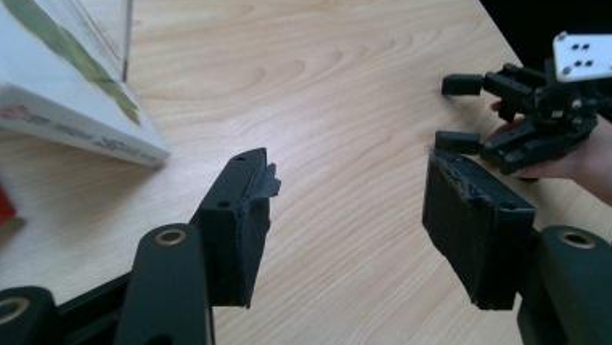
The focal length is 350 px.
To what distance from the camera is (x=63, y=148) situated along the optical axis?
0.651 feet

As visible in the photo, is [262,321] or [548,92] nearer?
[262,321]

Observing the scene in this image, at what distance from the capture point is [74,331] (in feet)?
0.201

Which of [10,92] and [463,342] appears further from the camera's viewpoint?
[463,342]

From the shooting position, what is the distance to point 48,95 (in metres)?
0.105

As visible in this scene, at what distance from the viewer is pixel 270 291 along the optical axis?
0.727 ft

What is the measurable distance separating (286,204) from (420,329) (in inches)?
5.48

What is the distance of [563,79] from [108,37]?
326mm

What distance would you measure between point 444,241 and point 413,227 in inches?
8.36

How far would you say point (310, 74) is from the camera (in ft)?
1.008

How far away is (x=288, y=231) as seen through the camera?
0.242m

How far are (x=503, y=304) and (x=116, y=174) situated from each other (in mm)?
204

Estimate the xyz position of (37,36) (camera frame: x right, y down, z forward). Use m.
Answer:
(-0.098, -0.050, 0.128)

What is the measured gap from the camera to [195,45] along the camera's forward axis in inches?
10.40

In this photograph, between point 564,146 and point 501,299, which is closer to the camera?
point 501,299

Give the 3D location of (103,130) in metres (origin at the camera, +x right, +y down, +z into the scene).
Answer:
(-0.081, -0.017, 0.140)

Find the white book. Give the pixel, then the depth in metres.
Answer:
[53, 100], 0.106 metres

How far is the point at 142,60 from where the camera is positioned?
240mm
